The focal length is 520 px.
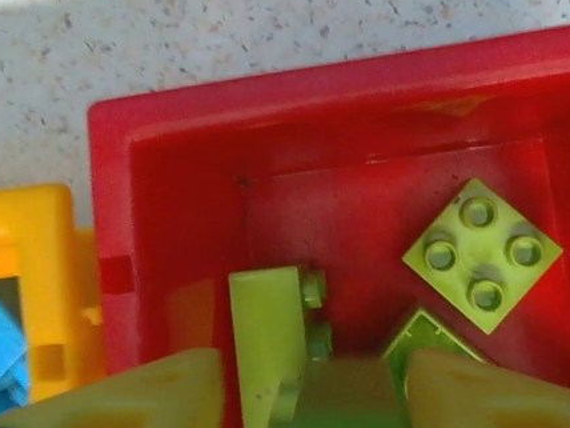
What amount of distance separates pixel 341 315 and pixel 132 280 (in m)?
0.08

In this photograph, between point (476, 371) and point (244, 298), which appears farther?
point (244, 298)

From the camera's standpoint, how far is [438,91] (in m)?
0.09

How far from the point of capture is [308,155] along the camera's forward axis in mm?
142

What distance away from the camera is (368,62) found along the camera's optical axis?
96 millimetres

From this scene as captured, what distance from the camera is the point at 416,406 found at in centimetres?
8.8

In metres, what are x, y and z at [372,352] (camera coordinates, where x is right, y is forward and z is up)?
(0.027, 0.165, -0.043)

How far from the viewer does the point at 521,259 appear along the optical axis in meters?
0.14

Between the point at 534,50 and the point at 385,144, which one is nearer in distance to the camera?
the point at 534,50

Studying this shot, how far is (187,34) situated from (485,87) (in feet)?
0.40

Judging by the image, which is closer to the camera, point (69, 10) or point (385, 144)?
point (385, 144)

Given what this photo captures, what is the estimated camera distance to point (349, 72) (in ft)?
0.32

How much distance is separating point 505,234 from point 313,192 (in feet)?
0.20

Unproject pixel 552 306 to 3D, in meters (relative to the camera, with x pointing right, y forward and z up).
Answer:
(0.081, 0.156, -0.028)

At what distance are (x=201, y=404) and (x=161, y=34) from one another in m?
0.14

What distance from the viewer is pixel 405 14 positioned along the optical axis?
0.556 ft

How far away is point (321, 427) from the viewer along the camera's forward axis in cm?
8.6
